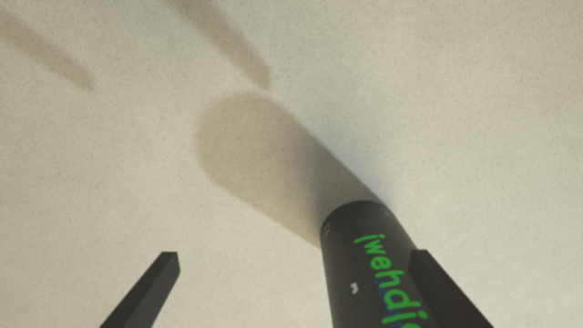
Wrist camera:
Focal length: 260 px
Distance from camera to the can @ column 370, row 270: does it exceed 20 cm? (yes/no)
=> No.
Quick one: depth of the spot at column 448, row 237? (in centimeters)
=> 22.3 cm.
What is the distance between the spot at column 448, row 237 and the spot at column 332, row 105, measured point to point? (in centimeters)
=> 15.1 cm.
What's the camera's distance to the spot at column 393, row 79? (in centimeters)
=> 18.0 cm.
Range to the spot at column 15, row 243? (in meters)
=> 0.230 m.
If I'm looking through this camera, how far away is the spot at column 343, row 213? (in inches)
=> 7.7 in.
